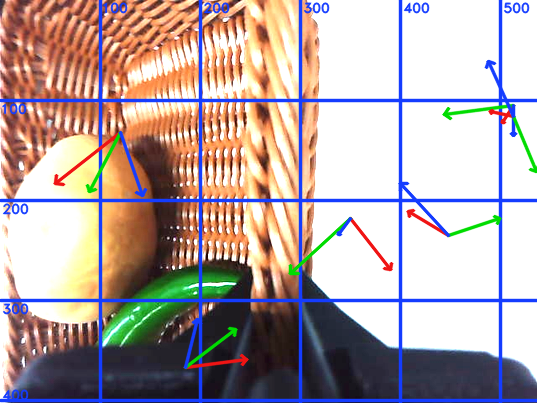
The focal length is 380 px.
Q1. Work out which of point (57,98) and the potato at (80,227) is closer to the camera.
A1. The nearer one is the potato at (80,227).

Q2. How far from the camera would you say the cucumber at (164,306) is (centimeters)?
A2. Around 16.4 cm.

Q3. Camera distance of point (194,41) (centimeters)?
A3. Looks like 19.8 cm.

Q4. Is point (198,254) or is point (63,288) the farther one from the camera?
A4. Point (198,254) is the farther one.

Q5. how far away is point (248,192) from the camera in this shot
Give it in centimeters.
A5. Approximately 10.6 cm.

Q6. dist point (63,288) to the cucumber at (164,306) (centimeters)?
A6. My estimate is 4.4 cm.

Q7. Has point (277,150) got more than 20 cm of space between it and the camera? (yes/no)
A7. no

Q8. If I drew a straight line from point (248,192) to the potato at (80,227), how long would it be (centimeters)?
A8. Roughly 9.7 cm.

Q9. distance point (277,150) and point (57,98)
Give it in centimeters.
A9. Straight line: 18.4 cm.

